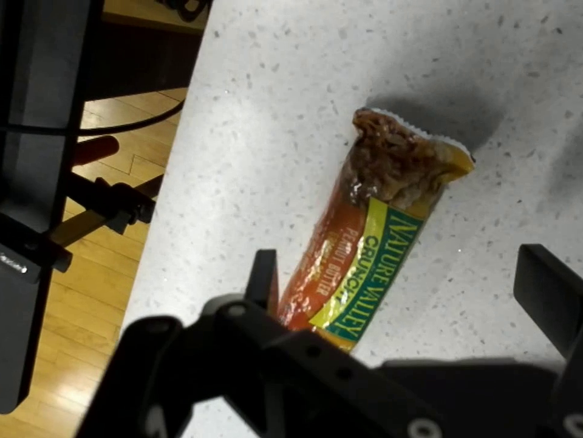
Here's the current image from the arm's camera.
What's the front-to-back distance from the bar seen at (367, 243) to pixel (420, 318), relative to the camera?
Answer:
3.7cm
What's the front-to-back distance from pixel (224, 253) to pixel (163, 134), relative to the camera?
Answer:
93.7cm
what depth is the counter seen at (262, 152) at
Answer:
20.9cm
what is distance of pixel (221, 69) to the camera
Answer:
20.0cm
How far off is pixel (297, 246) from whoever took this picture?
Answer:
22.1cm
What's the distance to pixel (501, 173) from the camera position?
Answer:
19.3cm
